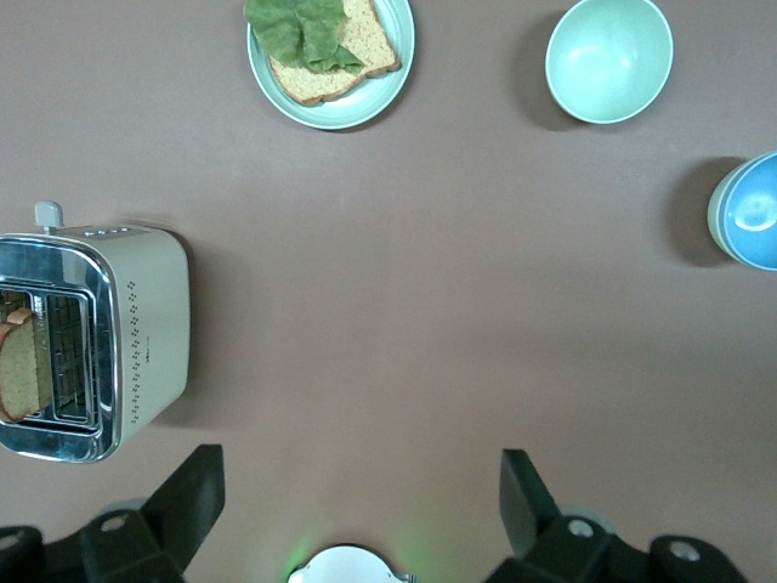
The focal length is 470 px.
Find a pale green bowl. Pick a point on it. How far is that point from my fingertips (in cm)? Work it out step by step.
Where the fingertips would meet: pixel (362, 474), depth ≈ 16.4 cm
Pale green bowl: pixel (611, 47), depth ≈ 54.2 cm
Ahead = object depth - fingertip depth = 54.2 - 16.4 = 37.8 cm
Right of the fingertips ≈ 26.5 cm
Down from the fingertips ≈ -35.1 cm
Straight-line distance = √(ahead² + right² + down²) = √(37.8² + 26.5² + (-35.1)²) = 58.0 cm
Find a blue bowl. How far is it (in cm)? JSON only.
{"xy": [743, 203], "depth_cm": 56.6}
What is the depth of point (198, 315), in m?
0.658
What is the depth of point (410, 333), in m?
0.643
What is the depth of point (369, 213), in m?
0.612
